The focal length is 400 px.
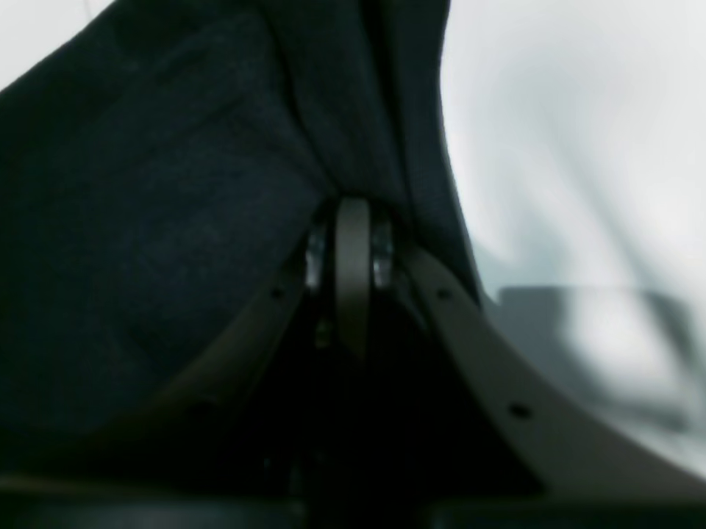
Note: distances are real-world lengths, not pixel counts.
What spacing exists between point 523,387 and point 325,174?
0.084 m

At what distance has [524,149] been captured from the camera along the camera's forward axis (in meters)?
0.105

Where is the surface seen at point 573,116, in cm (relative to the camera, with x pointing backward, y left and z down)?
(-10.0, -5.6, -3.7)

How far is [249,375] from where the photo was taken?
0.064m

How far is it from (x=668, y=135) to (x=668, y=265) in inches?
1.23

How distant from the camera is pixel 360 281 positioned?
96 millimetres

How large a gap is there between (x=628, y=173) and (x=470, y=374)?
0.072 meters

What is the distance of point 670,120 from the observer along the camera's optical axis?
0.307 ft

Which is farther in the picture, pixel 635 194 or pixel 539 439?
pixel 635 194

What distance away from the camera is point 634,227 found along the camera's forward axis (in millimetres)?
99

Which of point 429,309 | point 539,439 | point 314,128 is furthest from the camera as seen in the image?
point 314,128

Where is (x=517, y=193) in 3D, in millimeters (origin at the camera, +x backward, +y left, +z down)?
(-107, -44, -19)

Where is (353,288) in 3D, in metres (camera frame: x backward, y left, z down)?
(-0.096, 0.000, 0.006)

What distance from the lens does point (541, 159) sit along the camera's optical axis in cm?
10.4

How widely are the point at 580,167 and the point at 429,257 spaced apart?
4.6 cm

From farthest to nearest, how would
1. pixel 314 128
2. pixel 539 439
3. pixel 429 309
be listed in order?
pixel 314 128
pixel 429 309
pixel 539 439

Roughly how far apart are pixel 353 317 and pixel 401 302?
0.014 metres

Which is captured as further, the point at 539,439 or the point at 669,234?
the point at 669,234

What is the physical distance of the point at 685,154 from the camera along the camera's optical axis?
0.307 feet

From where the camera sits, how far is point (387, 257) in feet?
0.317

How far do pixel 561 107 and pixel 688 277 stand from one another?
0.171 feet

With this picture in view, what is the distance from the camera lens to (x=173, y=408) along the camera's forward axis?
0.057 m
